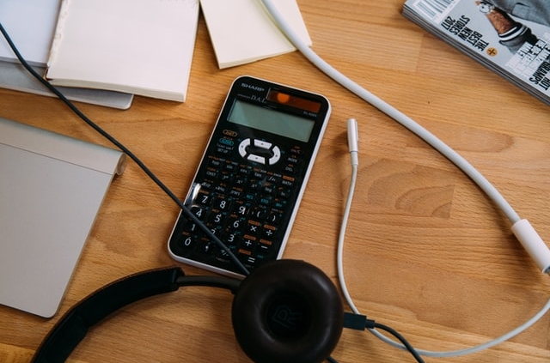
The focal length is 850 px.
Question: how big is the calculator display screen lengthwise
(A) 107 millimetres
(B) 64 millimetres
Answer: (B)

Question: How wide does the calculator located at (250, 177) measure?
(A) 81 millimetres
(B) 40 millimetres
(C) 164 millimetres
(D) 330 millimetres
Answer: (A)

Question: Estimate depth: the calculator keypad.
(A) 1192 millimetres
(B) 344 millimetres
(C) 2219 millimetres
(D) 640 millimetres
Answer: (D)

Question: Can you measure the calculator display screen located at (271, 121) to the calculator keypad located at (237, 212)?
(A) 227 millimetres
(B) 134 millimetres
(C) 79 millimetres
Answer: (C)

